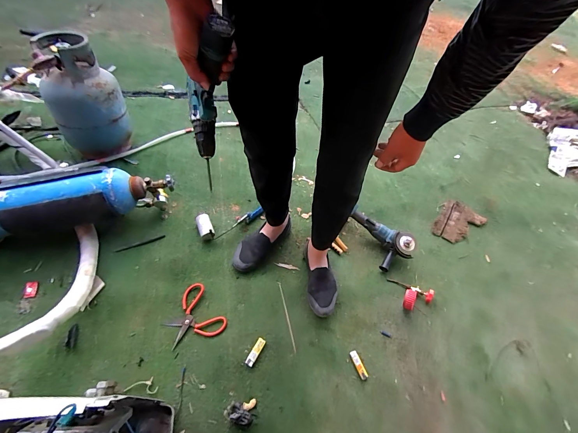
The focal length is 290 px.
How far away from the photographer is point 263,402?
82.5 centimetres

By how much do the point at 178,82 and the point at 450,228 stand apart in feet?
5.135

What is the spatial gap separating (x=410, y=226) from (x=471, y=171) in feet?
1.891

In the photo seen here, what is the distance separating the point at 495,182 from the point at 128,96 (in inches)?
75.88

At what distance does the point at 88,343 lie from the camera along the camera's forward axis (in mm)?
856

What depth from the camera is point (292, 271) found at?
1.088 meters

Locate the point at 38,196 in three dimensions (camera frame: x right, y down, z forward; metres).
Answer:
(-0.756, -0.059, 0.875)

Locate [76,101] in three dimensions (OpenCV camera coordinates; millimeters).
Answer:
(-729, -394, 993)

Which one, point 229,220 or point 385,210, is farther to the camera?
point 385,210

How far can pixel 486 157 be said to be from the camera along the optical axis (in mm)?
1616

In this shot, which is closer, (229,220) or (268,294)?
(268,294)

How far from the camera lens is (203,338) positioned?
89.4cm

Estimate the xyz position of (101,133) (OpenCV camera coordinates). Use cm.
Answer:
(-70.8, -31.3, 109.3)

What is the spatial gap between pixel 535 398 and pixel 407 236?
63.9cm

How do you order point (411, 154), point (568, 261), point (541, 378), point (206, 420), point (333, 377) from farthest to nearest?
point (568, 261) → point (541, 378) → point (333, 377) → point (206, 420) → point (411, 154)

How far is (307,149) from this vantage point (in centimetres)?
156.1

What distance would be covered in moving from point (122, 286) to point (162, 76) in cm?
121.6

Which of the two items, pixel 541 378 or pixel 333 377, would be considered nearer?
pixel 333 377

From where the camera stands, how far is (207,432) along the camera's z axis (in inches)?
30.87

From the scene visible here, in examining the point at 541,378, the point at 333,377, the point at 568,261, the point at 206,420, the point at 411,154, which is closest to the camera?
the point at 411,154

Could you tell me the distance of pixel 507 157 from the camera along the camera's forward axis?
1.629m

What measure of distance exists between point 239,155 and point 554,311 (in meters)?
1.444

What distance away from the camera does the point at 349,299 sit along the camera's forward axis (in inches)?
41.17
